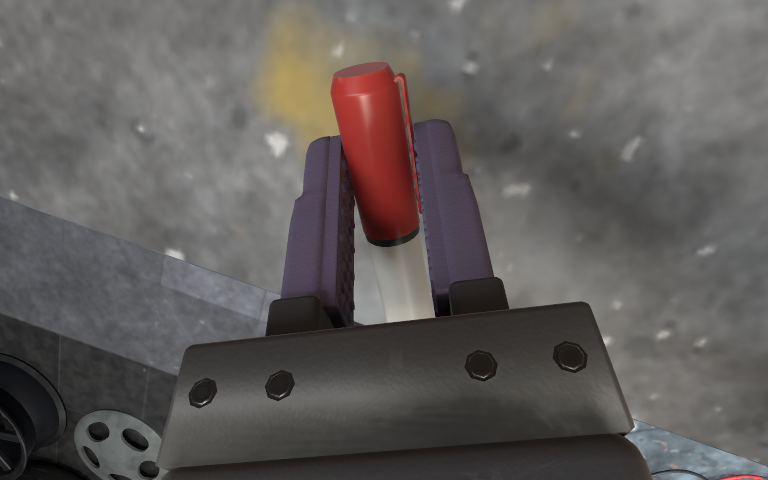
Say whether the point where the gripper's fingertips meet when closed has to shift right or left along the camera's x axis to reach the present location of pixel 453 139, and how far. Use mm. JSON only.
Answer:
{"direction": "right", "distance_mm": 19}

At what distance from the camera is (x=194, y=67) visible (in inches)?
8.13

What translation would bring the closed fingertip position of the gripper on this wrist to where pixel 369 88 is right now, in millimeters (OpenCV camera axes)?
(-3, -10, -22)

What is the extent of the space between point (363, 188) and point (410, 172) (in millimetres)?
14

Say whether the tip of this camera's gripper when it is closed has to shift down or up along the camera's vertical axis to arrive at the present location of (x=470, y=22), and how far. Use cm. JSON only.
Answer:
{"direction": "up", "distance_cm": 6.6}

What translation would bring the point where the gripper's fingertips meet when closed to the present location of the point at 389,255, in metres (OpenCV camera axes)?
(0.002, 0.031, 0.005)

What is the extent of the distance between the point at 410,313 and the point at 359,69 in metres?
0.078

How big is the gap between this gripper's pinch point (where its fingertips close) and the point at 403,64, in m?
0.085

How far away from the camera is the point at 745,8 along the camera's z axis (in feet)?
0.558

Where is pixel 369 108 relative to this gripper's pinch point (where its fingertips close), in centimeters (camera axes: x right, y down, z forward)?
(-0.3, -0.6, -2.0)

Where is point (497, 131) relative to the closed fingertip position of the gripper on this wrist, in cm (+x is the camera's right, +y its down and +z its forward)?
(5.2, -2.3, 7.1)

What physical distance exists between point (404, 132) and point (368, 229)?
0.030 metres

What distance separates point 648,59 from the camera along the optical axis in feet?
0.592

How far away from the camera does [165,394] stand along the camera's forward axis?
1389mm

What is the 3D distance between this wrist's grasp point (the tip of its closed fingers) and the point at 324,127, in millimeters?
90

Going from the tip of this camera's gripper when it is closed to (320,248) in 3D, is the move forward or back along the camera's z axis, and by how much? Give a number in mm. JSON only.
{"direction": "back", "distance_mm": 31}

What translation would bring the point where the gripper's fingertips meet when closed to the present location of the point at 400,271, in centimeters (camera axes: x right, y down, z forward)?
(0.6, 3.6, 0.8)

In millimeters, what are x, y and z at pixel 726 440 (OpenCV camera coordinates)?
(187, 110, 238)

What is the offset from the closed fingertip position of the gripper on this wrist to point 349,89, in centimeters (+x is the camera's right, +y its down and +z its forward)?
(-0.8, -1.0, -2.2)

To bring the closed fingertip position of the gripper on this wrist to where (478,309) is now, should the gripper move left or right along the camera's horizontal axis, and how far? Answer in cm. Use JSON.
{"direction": "right", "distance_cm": 1.8}
